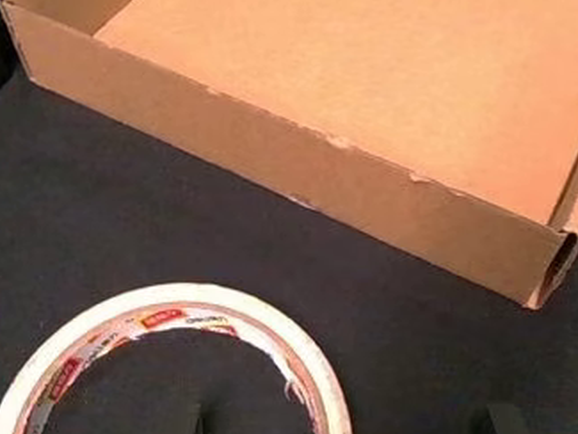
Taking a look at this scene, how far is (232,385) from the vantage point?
195mm

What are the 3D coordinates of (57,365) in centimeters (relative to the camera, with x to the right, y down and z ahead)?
(-6.2, 4.0, 19.1)

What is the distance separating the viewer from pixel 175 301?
0.20m

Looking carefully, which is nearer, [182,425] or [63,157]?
[182,425]

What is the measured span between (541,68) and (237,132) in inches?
5.00

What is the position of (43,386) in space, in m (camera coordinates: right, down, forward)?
(-0.064, 0.045, 0.186)

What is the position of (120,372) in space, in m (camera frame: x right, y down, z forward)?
(-0.047, 0.043, 0.197)

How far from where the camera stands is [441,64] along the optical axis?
26.8 centimetres

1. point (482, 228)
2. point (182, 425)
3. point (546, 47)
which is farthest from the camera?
point (546, 47)

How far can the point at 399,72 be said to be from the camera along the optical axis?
0.27 m

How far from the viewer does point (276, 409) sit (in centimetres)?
19.0

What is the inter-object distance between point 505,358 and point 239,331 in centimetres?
7.7

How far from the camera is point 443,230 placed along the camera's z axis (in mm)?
202

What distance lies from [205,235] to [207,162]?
0.03m

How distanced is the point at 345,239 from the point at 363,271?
1.3cm

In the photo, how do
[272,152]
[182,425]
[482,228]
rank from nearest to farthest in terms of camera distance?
[182,425], [482,228], [272,152]

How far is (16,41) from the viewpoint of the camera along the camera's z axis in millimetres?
249

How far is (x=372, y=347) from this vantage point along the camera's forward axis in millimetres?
200

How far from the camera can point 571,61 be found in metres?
0.27

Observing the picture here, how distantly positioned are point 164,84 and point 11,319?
8.4 centimetres

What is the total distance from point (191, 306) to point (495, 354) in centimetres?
8.8

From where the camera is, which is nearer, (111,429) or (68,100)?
(111,429)

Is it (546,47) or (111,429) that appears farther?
(546,47)
